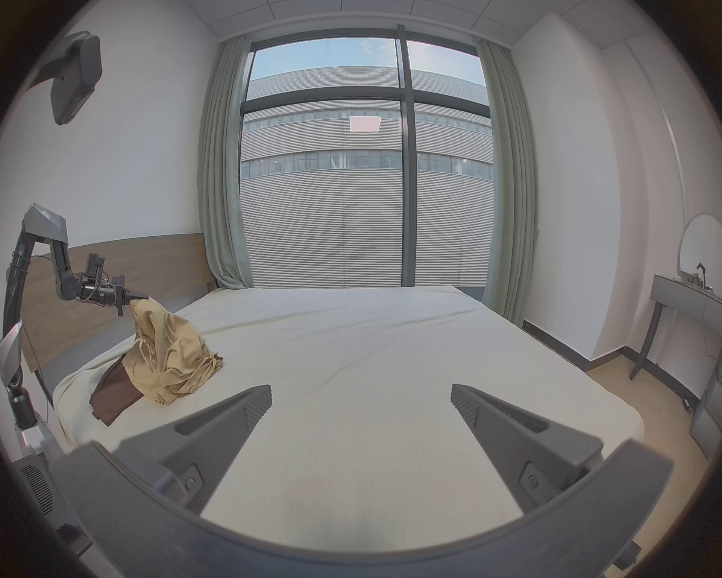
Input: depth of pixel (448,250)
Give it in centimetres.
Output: 144.7 cm
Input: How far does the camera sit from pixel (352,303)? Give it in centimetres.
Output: 112.7 cm
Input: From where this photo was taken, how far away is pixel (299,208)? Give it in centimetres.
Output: 142.3 cm
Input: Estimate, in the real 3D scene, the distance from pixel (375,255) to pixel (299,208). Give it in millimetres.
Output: 714 mm
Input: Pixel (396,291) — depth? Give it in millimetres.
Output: 1344 mm
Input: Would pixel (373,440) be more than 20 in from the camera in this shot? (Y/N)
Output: N
